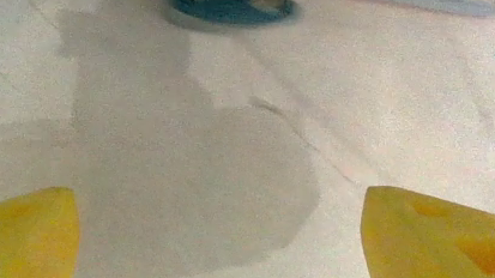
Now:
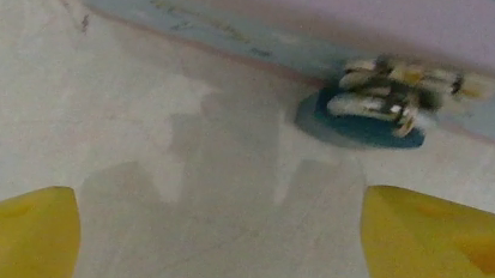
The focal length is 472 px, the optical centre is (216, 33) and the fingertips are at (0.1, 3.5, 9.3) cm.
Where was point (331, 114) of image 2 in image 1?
out of view
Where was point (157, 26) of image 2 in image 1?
out of view
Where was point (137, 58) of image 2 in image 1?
out of view
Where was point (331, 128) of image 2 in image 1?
[201, 17]
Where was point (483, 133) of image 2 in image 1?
out of view
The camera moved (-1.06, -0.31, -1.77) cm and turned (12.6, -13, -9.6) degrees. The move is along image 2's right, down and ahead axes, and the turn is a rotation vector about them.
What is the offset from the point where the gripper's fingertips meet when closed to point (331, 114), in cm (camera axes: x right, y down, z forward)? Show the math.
In image 1: out of view, so can't triangulate
Depth by eye ≈ 9.9 cm
Right of the camera = (x - centre x) × depth / focal length = (331 - 216) × 9.9 / 472 = 2.4 cm
Down from the camera = (y - centre y) × depth / focal length = (114 - 33) × 9.9 / 472 = 1.7 cm
Offset = (right, down, depth) - fingertips = (2.4, 1.7, 9.9) - (0.1, 3.5, 9.3) = (2.3, -1.8, 0.6) cm
Would the fingertips close on that exact spot? maybe
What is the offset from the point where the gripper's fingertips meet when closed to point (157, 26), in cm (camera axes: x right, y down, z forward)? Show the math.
In image 1: out of view, so can't triangulate
Depth by eye ≈ 12.8 cm
Right of the camera = (x - centre x) × depth / focal length = (157 - 216) × 12.8 / 472 = -1.6 cm
Down from the camera = (y - centre y) × depth / focal length = (26 - 33) × 12.8 / 472 = -0.2 cm
Offset = (right, down, depth) - fingertips = (-1.6, -0.2, 12.8) - (0.1, 3.5, 9.3) = (-1.7, -3.7, 3.5) cm
Would the fingertips close on that exact spot? no
